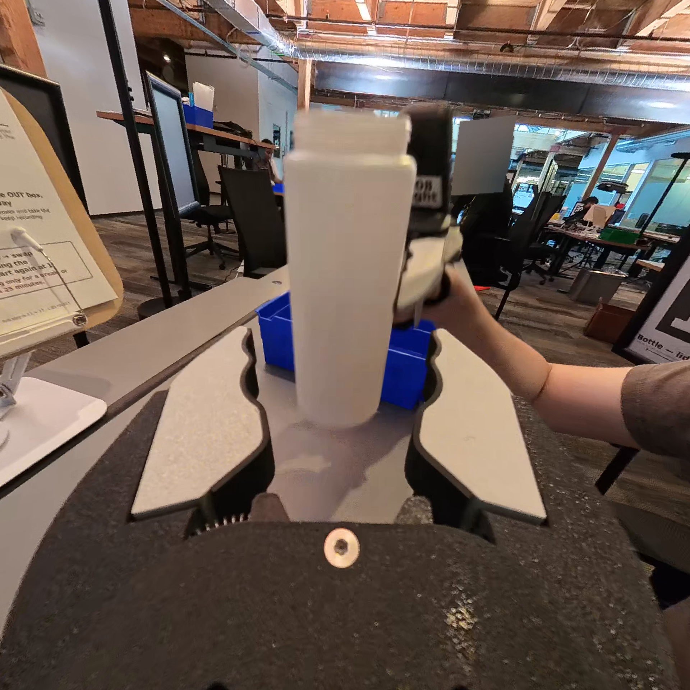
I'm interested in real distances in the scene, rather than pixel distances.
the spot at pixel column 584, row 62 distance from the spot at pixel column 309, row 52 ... 14 ft
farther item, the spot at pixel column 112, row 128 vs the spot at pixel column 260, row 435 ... The spot at pixel column 112, row 128
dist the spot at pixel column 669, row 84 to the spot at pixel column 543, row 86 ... 5 ft
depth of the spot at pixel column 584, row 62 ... 13 ft
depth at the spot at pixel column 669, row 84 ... 13 ft
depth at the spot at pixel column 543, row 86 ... 15 ft
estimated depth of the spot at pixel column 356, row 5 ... 14 ft
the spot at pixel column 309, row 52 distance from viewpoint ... 16 ft
